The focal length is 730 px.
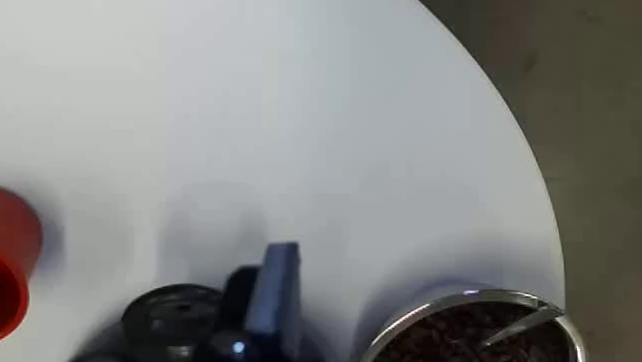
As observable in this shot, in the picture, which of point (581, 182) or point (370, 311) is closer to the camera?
point (370, 311)

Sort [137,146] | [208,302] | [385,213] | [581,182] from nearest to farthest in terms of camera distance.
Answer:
[208,302] < [137,146] < [385,213] < [581,182]

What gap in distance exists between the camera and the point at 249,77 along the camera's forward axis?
52.7 cm

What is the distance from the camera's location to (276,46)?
517mm

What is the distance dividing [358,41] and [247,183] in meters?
0.14

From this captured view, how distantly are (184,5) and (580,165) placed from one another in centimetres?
121.8

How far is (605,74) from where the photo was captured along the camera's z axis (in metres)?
1.44

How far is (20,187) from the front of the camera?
0.55 m

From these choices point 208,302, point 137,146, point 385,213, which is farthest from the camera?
point 385,213

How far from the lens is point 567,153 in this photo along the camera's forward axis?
1513 millimetres

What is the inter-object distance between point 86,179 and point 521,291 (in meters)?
0.35

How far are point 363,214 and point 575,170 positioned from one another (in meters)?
1.07

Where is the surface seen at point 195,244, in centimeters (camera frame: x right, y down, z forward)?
(-9.9, 5.0, 58.6)

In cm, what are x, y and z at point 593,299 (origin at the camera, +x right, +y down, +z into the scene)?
(64.6, 28.0, 170.7)

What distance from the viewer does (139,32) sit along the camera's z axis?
19.82 inches

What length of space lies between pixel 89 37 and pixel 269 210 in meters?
0.18

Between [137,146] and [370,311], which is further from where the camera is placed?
[370,311]

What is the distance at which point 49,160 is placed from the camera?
54.1 cm

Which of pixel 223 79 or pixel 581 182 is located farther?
pixel 581 182

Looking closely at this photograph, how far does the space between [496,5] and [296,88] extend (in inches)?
36.41

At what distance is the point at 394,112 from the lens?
1.808ft

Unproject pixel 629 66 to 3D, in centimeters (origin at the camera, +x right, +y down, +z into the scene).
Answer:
(61.6, -22.8, 143.8)

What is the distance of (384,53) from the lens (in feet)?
1.73
